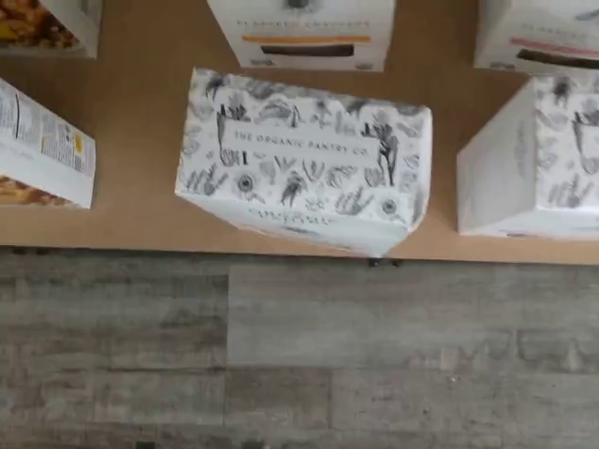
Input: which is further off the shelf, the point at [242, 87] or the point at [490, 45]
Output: the point at [242, 87]
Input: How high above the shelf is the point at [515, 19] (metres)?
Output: approximately 0.092 meters
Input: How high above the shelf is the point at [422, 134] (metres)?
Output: approximately 0.191 meters
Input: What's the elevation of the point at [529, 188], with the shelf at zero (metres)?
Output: approximately 0.172 meters
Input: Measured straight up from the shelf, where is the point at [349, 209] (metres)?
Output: approximately 0.182 meters
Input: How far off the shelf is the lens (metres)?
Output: approximately 0.454 meters
